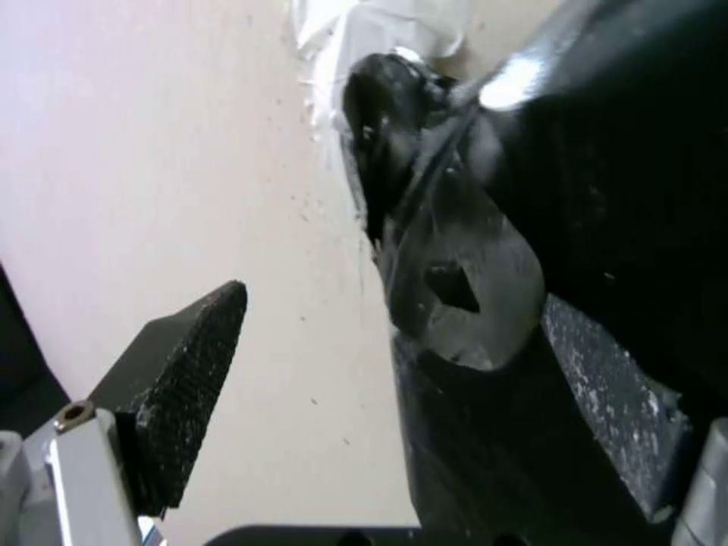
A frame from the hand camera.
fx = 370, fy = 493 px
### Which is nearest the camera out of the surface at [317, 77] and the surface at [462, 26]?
The surface at [462, 26].

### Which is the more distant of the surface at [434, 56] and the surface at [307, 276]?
The surface at [307, 276].

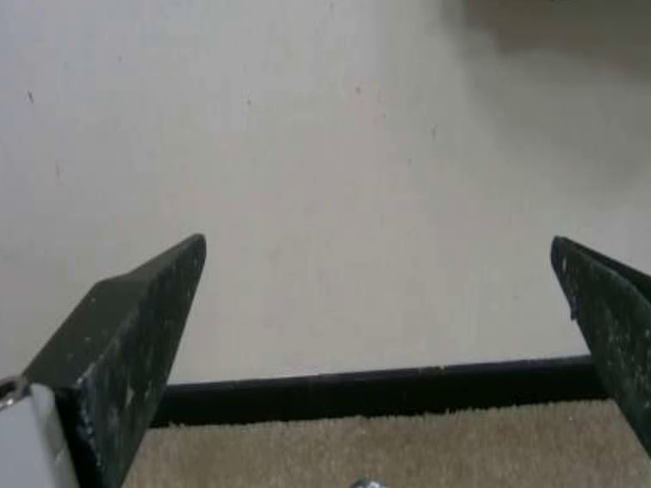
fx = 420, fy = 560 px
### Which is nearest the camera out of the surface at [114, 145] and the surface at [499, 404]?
The surface at [114, 145].

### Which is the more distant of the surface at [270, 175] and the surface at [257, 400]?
The surface at [257, 400].

